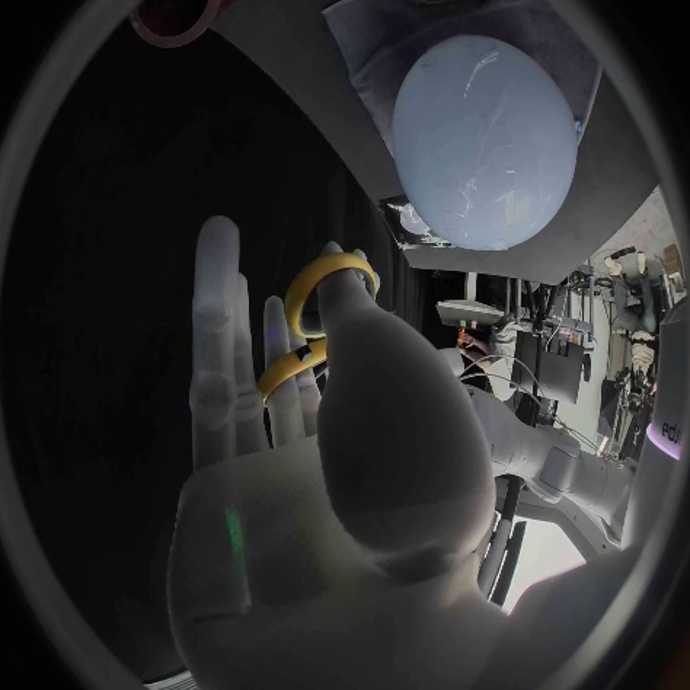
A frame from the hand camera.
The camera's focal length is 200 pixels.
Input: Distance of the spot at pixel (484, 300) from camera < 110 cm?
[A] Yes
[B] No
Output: [B]
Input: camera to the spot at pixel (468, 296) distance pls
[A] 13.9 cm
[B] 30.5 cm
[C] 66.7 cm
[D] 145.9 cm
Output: [D]
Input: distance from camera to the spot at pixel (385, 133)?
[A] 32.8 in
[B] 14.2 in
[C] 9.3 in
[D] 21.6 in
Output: [C]
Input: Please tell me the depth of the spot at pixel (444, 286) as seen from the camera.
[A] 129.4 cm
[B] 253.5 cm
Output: [B]
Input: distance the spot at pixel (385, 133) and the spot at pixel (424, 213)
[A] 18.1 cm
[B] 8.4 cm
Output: [A]
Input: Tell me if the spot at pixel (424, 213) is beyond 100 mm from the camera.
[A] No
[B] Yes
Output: [B]
